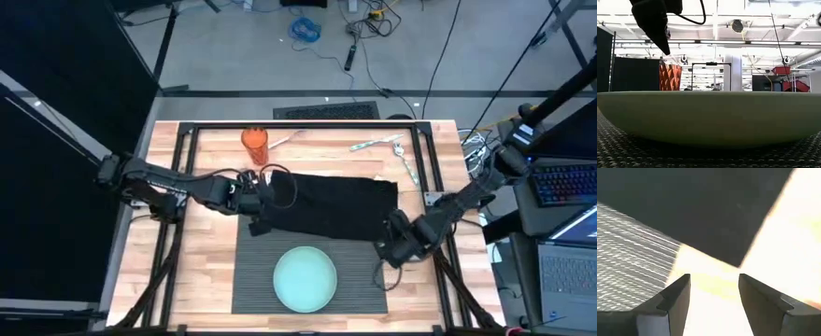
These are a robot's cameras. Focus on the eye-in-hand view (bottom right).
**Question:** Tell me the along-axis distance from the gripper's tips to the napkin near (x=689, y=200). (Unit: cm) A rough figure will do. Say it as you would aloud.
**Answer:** Five centimetres.

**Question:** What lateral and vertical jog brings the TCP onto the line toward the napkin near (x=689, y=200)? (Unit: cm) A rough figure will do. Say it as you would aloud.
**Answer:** Left: two centimetres / up: five centimetres.

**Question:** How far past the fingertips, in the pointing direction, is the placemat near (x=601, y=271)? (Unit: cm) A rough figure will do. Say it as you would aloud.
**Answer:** Five centimetres.

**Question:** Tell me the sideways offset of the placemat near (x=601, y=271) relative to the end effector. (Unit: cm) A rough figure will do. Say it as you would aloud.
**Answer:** Left: twelve centimetres.

